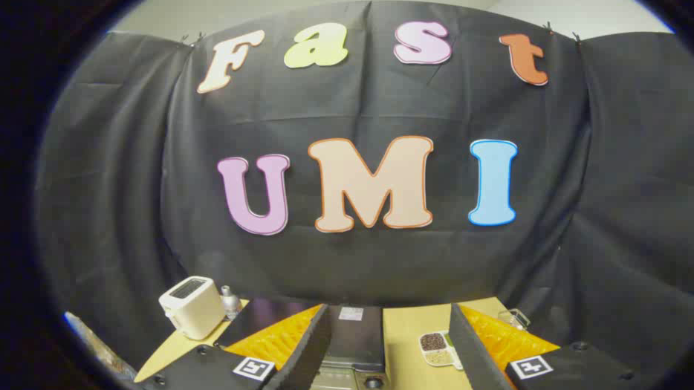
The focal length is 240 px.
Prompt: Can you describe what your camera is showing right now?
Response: I see a black curtain with colourful letters spelling 'Fast UMI', and below it a table with a white boxy object and a few small items, with my gripper's jaws in the foreground.

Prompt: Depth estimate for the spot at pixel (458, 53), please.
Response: 0.622 metres

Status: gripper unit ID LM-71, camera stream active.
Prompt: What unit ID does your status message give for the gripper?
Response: LM-71

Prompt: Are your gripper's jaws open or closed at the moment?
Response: My gripper's jaws are open.

